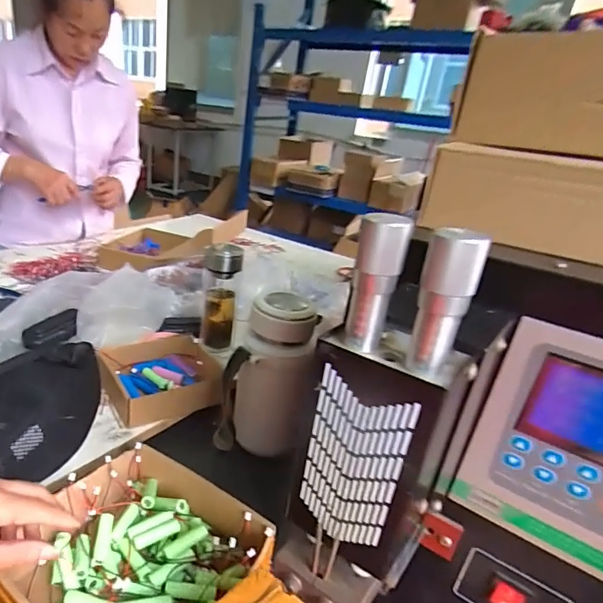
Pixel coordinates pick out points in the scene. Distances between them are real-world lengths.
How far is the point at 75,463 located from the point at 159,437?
12.5 cm

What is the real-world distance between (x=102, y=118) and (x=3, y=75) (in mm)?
267

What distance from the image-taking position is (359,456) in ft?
0.810

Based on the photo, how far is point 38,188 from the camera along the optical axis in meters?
1.134

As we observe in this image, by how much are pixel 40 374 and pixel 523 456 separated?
509 millimetres

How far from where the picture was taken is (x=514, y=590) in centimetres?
35.2

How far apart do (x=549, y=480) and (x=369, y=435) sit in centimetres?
15.2

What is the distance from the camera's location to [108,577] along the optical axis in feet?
1.330

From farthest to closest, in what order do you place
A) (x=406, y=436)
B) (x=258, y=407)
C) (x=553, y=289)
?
(x=258, y=407) > (x=553, y=289) > (x=406, y=436)

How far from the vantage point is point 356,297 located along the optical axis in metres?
0.236

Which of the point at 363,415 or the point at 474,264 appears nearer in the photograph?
the point at 474,264

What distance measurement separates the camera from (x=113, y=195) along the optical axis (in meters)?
1.242

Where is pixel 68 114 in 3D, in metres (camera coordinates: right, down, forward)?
(-0.654, -0.515, 1.248)

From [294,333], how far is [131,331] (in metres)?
0.365

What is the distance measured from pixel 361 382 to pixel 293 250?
51.03 inches

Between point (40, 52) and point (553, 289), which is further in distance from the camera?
point (40, 52)

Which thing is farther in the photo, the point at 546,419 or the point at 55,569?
the point at 55,569

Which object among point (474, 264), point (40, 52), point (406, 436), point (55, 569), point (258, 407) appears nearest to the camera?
point (474, 264)

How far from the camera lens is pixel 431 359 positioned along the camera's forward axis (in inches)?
8.94

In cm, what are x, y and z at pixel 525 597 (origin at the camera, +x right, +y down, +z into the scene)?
(15.5, 21.3, 35.0)

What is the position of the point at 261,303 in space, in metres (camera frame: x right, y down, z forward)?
(-0.055, 0.005, 0.589)

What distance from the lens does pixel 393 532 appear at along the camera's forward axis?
0.250 m

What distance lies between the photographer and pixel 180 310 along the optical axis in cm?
90.0
